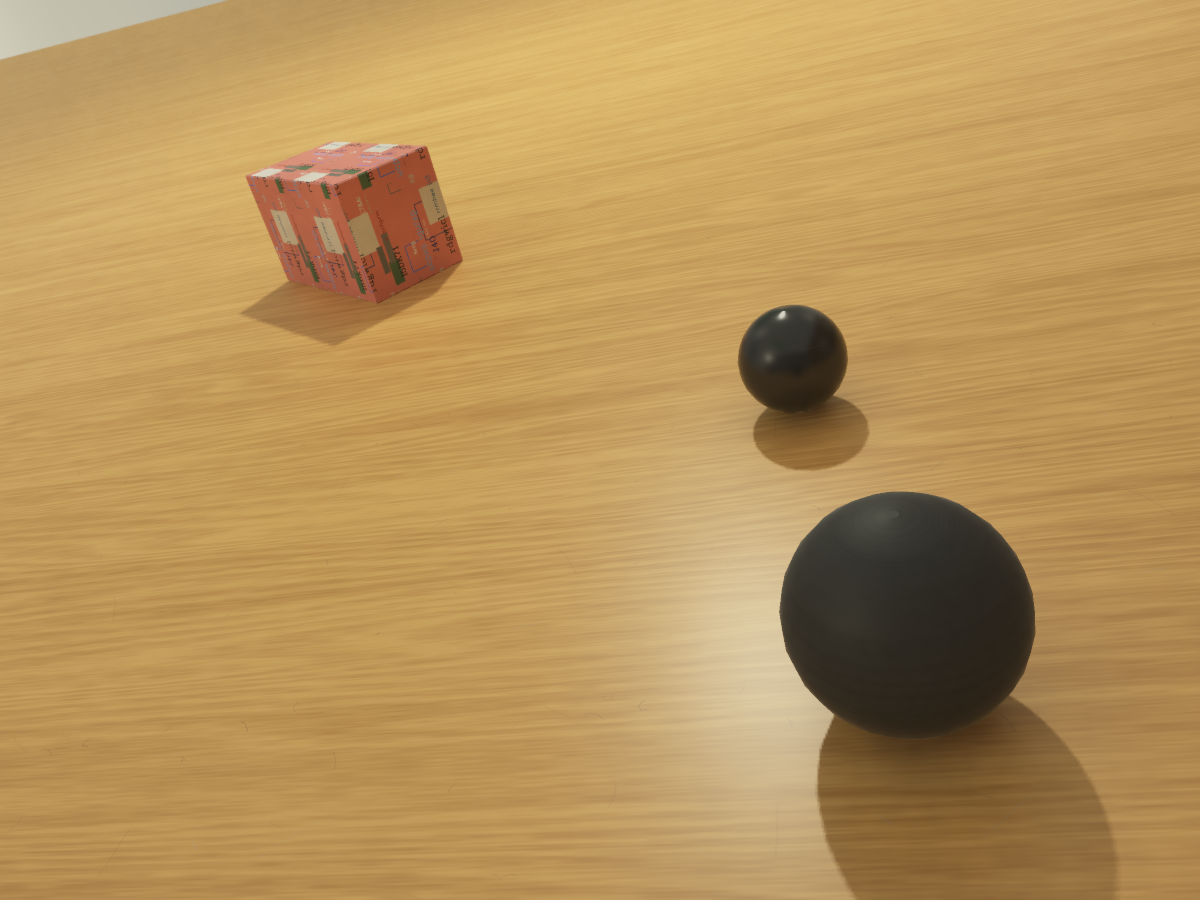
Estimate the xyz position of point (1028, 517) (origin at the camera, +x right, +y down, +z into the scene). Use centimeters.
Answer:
(12.6, 2.0, 30.3)

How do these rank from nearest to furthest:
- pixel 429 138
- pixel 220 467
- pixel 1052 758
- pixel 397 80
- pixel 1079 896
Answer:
1. pixel 1079 896
2. pixel 1052 758
3. pixel 220 467
4. pixel 429 138
5. pixel 397 80

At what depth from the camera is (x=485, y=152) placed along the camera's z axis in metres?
0.87

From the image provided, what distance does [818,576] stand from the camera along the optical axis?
0.23 metres

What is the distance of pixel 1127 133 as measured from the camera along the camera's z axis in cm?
55.4

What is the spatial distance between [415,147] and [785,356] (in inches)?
12.96

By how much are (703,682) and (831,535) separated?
0.07 meters

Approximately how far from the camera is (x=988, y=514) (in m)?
0.31

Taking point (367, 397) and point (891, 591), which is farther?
point (367, 397)

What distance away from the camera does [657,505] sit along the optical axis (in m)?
0.35

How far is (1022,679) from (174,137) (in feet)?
4.56

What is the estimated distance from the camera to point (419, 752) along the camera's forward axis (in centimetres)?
27.9

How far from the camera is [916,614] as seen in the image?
8.38 inches

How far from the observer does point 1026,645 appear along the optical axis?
8.74 inches

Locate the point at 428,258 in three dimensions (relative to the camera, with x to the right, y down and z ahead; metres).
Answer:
(-0.103, -0.115, 0.618)

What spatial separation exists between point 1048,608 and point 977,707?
2.52 inches

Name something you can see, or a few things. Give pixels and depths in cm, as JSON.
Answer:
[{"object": "ball", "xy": [907, 615], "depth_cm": 21.3}]

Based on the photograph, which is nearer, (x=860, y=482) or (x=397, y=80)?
(x=860, y=482)
